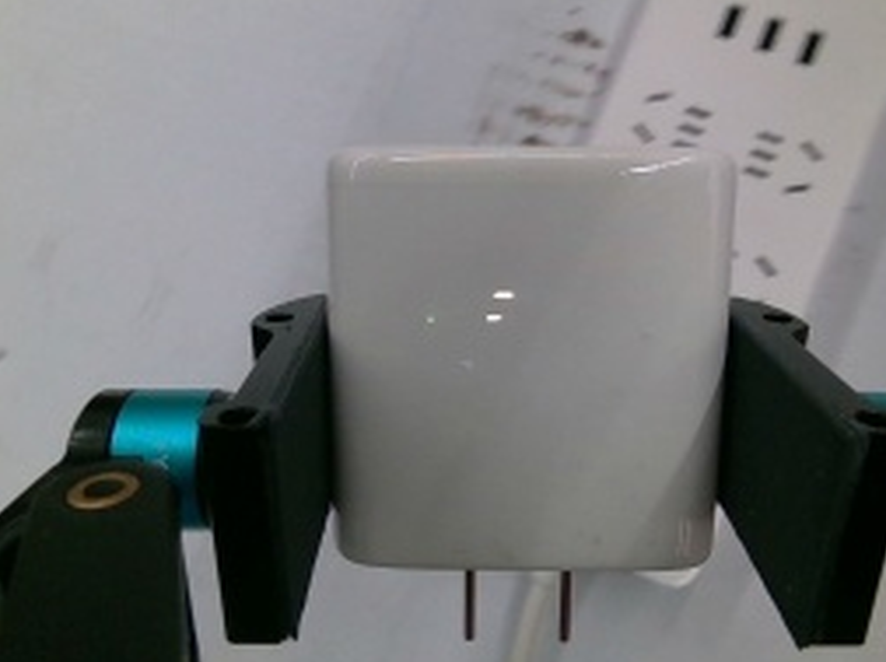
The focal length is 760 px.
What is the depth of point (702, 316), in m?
0.091
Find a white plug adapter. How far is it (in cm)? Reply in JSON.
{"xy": [530, 260], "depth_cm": 9.0}
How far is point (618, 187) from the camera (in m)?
0.088
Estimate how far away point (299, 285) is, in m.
0.296
